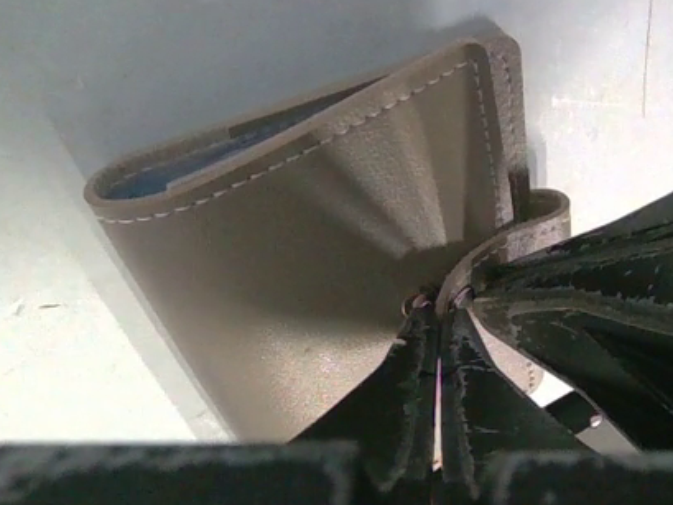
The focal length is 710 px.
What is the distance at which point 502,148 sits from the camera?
0.451 feet

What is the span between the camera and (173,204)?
0.388 ft

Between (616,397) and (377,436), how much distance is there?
6.8cm

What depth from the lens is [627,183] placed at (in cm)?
17.2

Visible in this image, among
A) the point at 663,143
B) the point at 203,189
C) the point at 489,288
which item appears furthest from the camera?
the point at 663,143

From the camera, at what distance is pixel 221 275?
12.9cm

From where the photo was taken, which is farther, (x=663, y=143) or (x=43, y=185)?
(x=663, y=143)

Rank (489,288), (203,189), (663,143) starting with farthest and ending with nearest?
(663,143), (489,288), (203,189)

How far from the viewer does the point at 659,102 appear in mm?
160

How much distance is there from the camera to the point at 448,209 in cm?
14.0

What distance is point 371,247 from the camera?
137 mm

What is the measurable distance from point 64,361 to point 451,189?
0.264ft

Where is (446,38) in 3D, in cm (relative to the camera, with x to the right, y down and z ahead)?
(2.1, -4.0, 13.1)

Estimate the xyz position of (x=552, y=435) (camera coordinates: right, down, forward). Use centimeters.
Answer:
(2.6, 2.2, 8.1)

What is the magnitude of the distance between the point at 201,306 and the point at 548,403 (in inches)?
5.16

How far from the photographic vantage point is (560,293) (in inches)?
4.64

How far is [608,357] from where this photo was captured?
12.1 cm

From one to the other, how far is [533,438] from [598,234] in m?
0.053

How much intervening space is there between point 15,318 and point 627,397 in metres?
0.112

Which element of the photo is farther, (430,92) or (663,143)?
(663,143)

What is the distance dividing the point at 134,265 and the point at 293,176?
0.100 feet

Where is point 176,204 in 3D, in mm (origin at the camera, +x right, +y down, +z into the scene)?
(-25, -8, 118)
